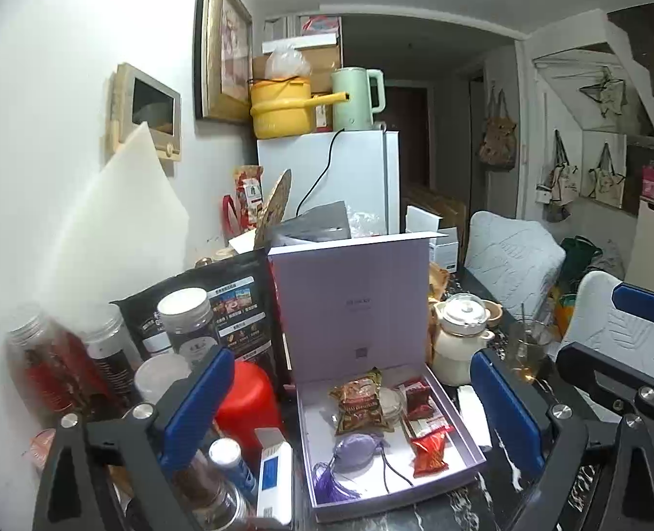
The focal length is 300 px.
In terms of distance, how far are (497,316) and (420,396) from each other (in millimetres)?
252

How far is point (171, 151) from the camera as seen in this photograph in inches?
20.01

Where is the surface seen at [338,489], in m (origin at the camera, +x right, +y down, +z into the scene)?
(0.009, 0.300, 0.317)

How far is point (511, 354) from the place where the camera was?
0.43 m

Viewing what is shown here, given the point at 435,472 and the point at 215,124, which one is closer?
the point at 435,472

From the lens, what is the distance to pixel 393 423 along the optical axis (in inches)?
16.56

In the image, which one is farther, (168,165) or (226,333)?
(168,165)

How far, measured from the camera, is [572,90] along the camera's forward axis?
1.35 metres

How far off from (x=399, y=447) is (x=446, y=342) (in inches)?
7.32

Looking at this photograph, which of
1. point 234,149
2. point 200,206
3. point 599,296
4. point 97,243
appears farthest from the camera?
point 234,149

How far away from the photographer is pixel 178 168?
0.59 m

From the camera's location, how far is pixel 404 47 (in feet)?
6.49

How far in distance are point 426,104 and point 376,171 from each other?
123.49 inches

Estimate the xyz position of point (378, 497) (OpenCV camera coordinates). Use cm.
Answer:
(5.3, 26.6, 26.2)

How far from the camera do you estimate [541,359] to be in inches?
15.65

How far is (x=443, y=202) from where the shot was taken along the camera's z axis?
1.32 meters

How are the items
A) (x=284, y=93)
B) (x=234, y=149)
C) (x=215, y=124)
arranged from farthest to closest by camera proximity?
(x=234, y=149)
(x=284, y=93)
(x=215, y=124)

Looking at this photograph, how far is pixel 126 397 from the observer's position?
252 millimetres

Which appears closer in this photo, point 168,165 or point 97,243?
point 97,243

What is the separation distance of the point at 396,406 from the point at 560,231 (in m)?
2.17

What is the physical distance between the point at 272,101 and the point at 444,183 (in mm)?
3089

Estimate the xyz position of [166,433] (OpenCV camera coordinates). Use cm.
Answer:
(-4.6, 4.7, 6.5)

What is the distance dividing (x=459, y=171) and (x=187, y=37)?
3236 mm
